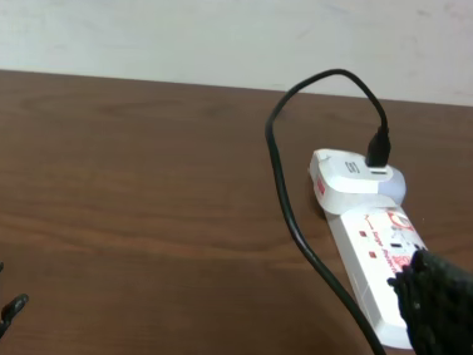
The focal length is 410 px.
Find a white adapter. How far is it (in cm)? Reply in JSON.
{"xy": [360, 192], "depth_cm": 32.9}
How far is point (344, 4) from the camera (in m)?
0.546
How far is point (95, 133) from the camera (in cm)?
46.6
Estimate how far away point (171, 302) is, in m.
0.280
